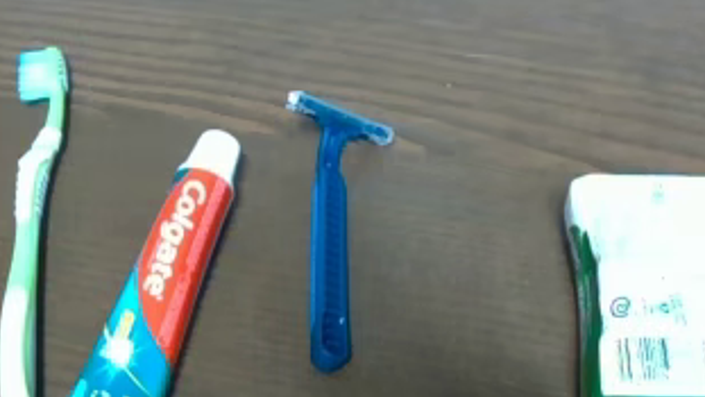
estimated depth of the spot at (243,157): 30.3 cm
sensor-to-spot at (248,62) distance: 34.6 cm
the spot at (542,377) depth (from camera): 23.0 cm
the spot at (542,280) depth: 25.8 cm
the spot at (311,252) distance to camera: 26.7 cm
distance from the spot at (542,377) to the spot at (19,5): 31.0 cm
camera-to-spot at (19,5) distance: 38.1 cm
